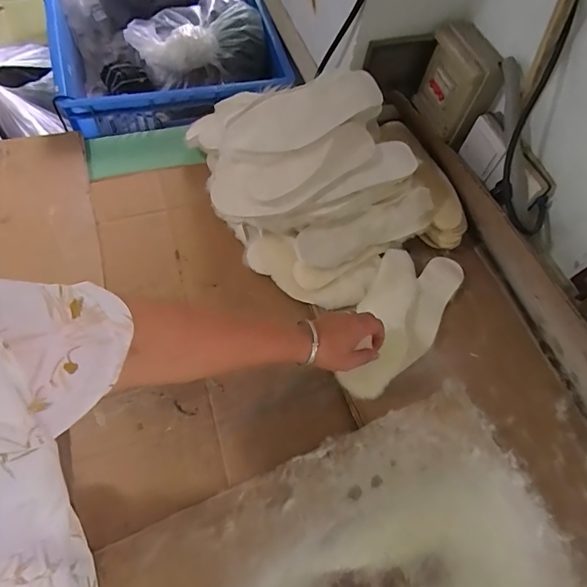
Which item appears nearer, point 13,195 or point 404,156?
point 404,156

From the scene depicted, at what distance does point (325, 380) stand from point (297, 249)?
21.2 cm

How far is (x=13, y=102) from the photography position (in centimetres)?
151.1

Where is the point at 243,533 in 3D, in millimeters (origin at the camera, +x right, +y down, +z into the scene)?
(-62, 294, 504)

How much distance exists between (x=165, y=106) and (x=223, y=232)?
336 mm

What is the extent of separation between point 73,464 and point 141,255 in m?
0.332

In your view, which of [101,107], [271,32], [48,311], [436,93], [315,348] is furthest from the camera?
[271,32]

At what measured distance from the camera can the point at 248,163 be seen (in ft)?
1.898

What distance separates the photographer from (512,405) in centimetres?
63.5

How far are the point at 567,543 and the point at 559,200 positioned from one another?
1.611 feet

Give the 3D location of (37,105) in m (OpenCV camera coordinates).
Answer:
(-0.941, -0.690, 1.511)

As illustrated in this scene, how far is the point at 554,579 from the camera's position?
1.618 ft

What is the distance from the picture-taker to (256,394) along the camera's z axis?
23.50 inches

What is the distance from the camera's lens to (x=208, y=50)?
0.865m

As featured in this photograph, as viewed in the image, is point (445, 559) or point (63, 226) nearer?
point (445, 559)

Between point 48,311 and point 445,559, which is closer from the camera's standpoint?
point 48,311

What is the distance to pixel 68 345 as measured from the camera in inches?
11.14

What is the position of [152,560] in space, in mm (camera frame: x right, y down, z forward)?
(-167, 317, 489)

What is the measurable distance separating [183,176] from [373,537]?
26.91 inches

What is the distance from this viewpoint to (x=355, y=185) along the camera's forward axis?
2.100 ft

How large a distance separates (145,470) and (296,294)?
33.4cm

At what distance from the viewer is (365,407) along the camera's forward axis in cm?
59.0

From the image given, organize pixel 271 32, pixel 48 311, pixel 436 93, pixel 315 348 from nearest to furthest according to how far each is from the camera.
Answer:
pixel 48 311 → pixel 315 348 → pixel 436 93 → pixel 271 32
